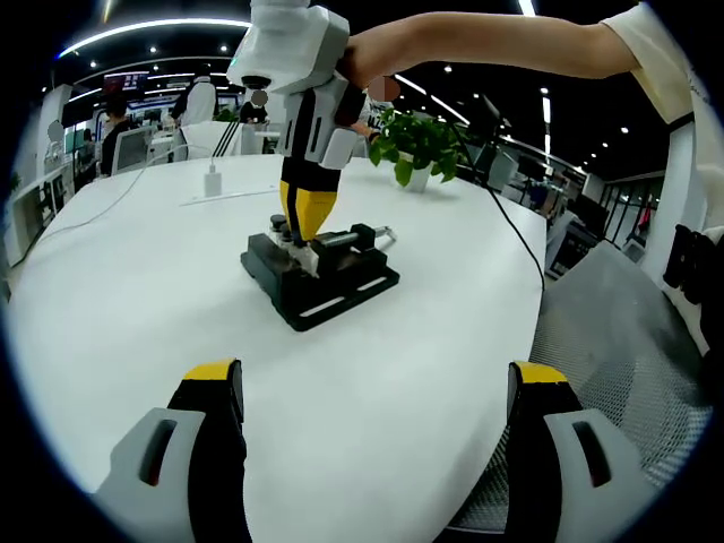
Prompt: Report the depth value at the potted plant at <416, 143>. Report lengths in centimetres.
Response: Depth: 70.2 cm.

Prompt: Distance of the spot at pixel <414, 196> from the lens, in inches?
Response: 29.7 in.

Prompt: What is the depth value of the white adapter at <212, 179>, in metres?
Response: I'd estimate 0.383 m.

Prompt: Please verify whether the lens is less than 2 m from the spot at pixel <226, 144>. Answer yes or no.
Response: yes

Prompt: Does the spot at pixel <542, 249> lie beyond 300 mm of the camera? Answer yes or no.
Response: yes

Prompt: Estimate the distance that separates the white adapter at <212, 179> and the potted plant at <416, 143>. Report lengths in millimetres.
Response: Estimated: 610 mm.

